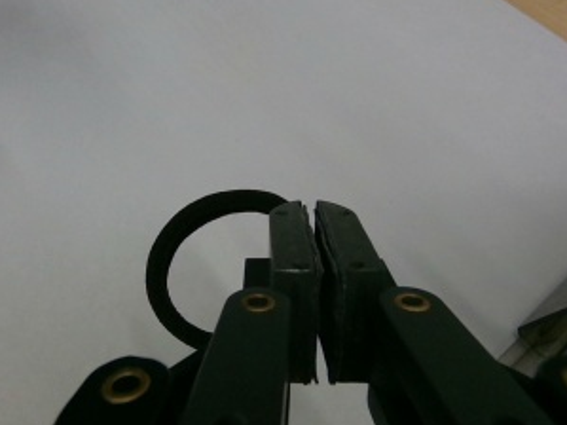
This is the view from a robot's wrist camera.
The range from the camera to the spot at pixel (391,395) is 68 mm.
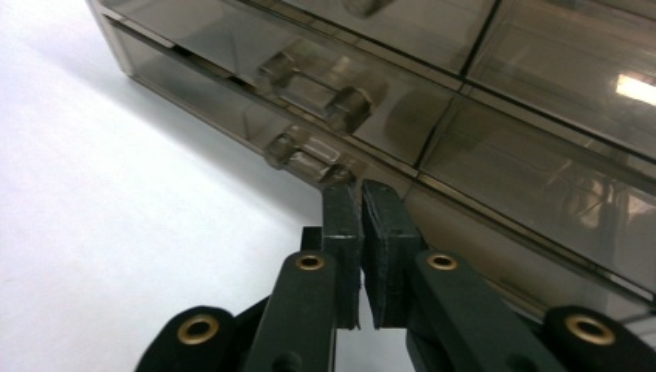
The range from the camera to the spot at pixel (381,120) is 98 mm.
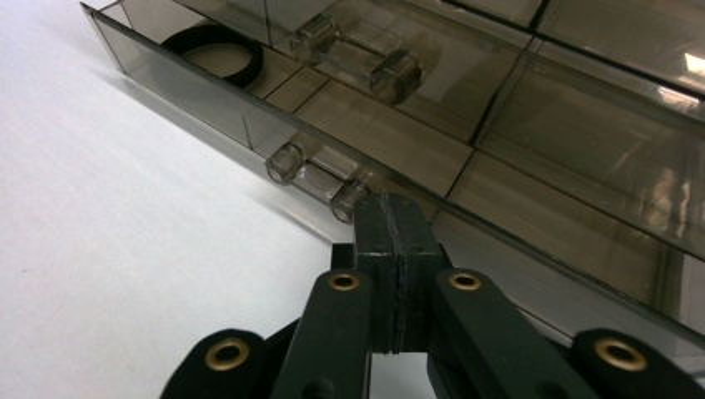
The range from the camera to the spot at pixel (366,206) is 92 mm.
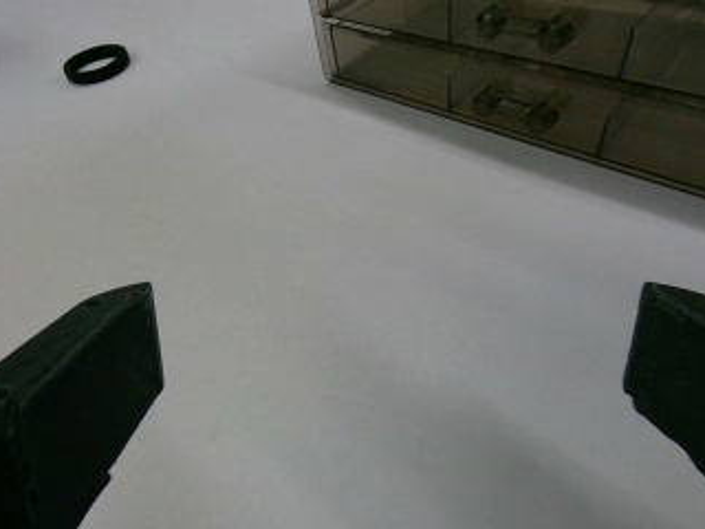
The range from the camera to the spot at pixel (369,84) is 255 mm.
